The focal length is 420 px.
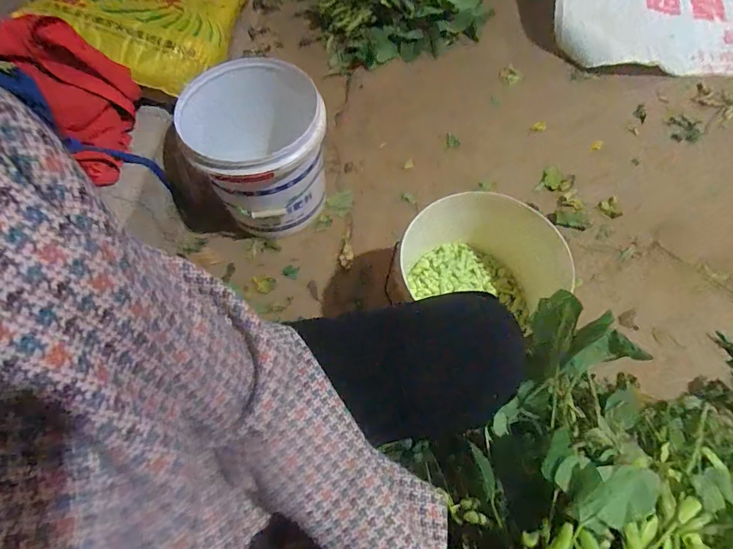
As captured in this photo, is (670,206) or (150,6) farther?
(670,206)

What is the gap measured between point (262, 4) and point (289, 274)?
2.874ft

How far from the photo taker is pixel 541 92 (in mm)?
1016

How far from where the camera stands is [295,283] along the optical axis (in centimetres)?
85.6

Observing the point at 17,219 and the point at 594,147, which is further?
the point at 594,147

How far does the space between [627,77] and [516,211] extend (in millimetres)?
655

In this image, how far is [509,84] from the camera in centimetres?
104.3

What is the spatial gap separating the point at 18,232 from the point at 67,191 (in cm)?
2.3

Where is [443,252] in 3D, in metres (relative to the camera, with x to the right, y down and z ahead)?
(0.135, -0.038, 0.735)

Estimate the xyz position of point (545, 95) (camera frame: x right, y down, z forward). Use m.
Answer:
(0.432, -0.433, 1.011)

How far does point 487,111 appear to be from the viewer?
1011 millimetres

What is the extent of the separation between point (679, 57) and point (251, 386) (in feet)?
4.214

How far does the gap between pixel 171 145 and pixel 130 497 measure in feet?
2.515

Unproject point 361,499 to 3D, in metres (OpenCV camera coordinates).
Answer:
(-0.004, 0.180, 0.334)

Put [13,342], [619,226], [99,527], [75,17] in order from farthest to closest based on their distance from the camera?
[619,226]
[75,17]
[99,527]
[13,342]

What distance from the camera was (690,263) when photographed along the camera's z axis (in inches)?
32.82

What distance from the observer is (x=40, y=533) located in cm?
15.0

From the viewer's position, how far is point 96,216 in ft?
0.551

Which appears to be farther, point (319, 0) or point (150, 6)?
point (319, 0)

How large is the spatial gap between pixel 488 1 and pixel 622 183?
2.066ft

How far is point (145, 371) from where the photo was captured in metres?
0.197

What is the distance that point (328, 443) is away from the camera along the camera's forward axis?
1.129 ft

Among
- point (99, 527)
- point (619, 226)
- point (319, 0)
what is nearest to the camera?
point (99, 527)
